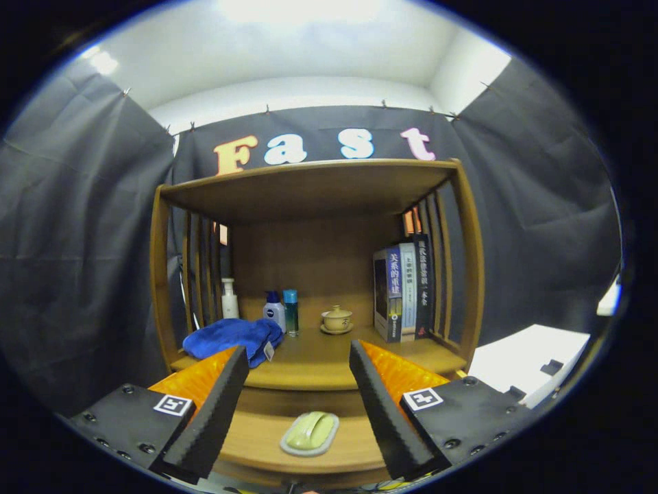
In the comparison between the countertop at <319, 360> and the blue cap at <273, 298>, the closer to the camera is the countertop.
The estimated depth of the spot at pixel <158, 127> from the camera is 972 millimetres.
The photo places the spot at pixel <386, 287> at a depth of 512 millimetres.
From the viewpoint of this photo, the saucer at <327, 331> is 570 millimetres away.
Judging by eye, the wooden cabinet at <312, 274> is 681 millimetres from the camera.
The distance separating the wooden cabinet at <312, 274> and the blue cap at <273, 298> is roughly 153 millimetres.
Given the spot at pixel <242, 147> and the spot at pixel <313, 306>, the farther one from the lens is the spot at pixel <242, 147>.
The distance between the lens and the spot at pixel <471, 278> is 326 millimetres.
